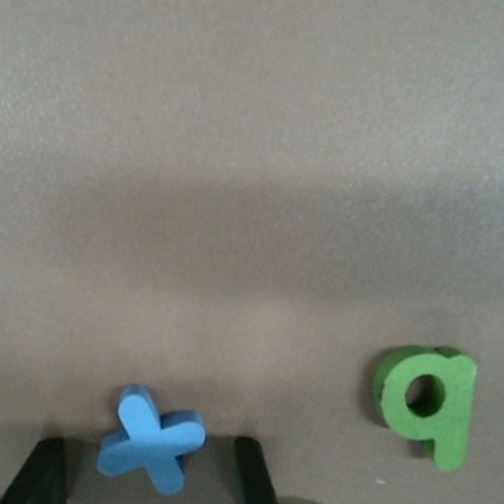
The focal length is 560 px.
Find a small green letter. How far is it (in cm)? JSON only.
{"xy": [435, 420], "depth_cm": 14.4}
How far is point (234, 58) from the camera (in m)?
0.135
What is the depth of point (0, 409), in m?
0.151
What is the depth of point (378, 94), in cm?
13.7
